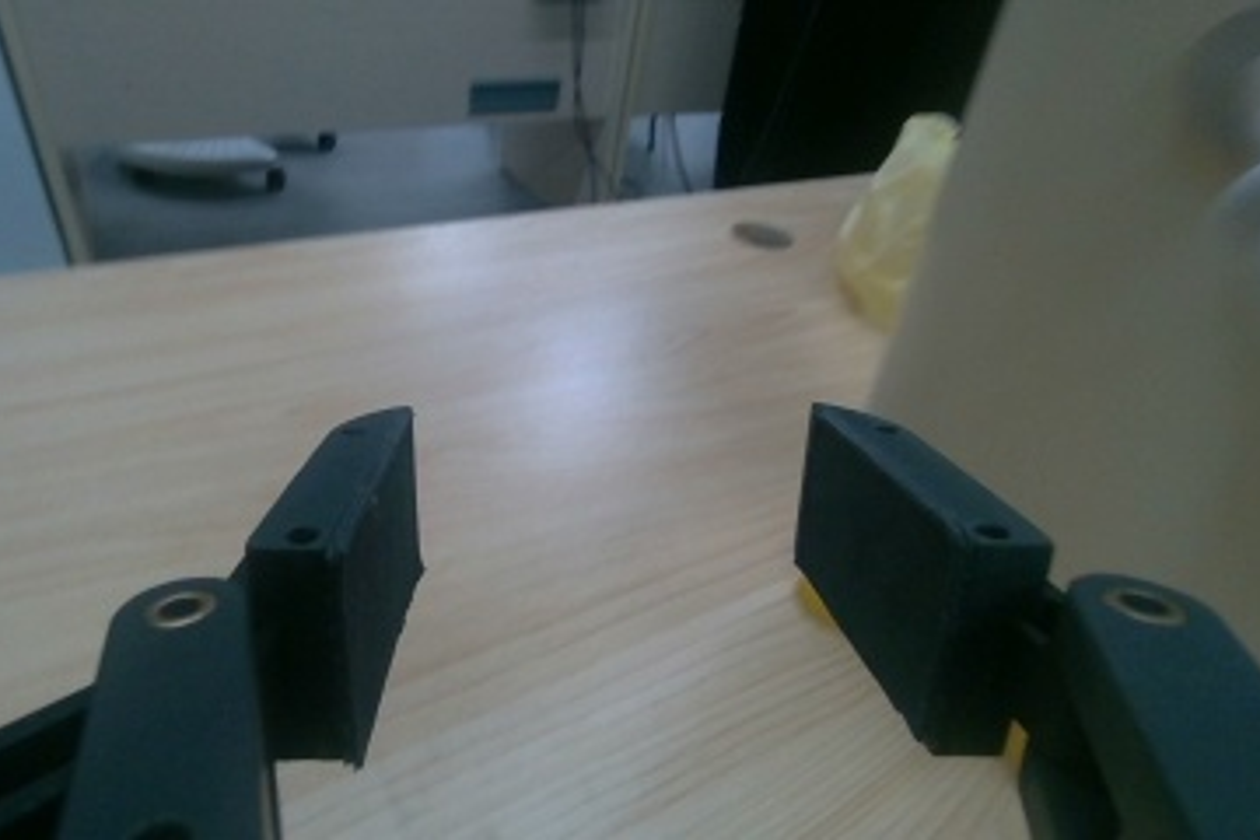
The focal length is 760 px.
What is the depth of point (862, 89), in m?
1.493
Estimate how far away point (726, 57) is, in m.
1.724
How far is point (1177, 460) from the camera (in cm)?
17.2
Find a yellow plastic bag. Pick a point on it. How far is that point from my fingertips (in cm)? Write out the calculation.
Where the fingertips would meet: pixel (598, 470), depth ≈ 11.4 cm
Yellow plastic bag: pixel (883, 229), depth ≈ 50.1 cm
Forward = object depth − fingertip depth = 50.1 − 11.4 = 38.7 cm
Right of the fingertips ≈ 22.2 cm
Down from the fingertips ≈ -13.4 cm
Total distance = √(forward² + right² + down²) = √(38.7² + 22.2² + (-13.4)²) = 46.6 cm
